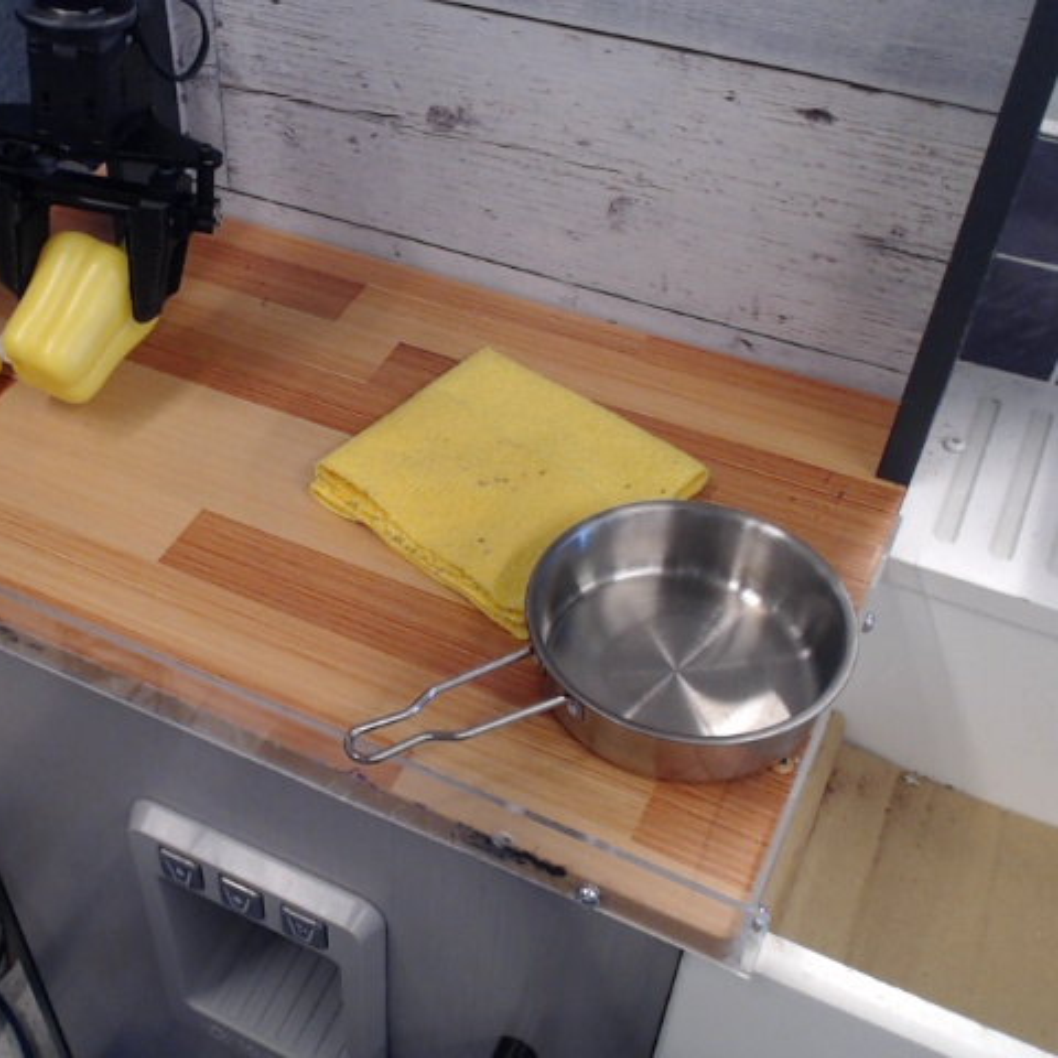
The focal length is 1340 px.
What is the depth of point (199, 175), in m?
0.482
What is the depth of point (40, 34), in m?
0.446
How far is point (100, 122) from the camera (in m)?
0.469
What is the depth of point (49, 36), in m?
0.445
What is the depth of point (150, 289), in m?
0.503
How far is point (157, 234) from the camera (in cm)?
48.7
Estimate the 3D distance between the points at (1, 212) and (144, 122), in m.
0.063
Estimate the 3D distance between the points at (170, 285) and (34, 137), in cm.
7.7
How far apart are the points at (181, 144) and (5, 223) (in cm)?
7.4
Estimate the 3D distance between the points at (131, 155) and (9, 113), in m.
0.055
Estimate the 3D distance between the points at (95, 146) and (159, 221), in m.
0.034
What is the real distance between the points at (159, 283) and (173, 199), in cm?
3.3
